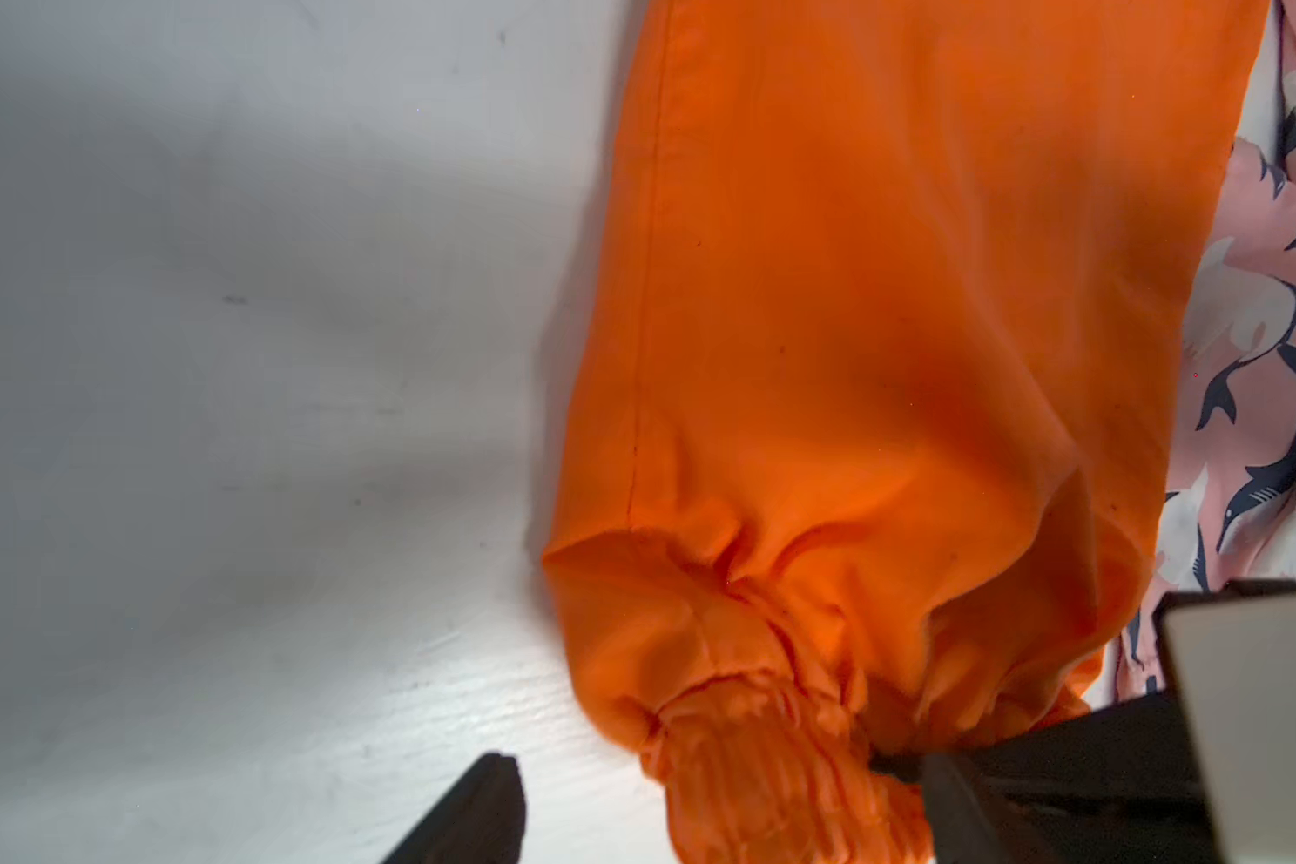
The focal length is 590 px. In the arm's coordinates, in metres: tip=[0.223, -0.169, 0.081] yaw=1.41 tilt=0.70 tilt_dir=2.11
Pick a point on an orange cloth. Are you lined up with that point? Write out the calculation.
Orange cloth: at (926, 132)
Where the gripper would land if it went straight down: (630, 684)
Error right in the image ≈ 0.103 m
Error up in the image ≈ 0.138 m
Image right, in the arm's axes = (cos(yaw), sin(yaw)) = (cos(1.41), sin(1.41)) = (0.160, 0.987)
Image up, in the arm's axes = (-sin(yaw), cos(yaw)) = (-0.987, 0.160)
Move = error right × image right + error up × image up = 0.103 × (0.160, 0.987) + 0.138 × (-0.987, 0.160) = (-0.120, 0.124) m
Target = tip + move = (0.223, -0.169) + (-0.120, 0.124) = (0.103, -0.045) m
Distance to move = √((-0.120)² + 0.124²) = 0.173 m
Lined up (within 0.02 m)? 0.173 ≥ 0.02, so no
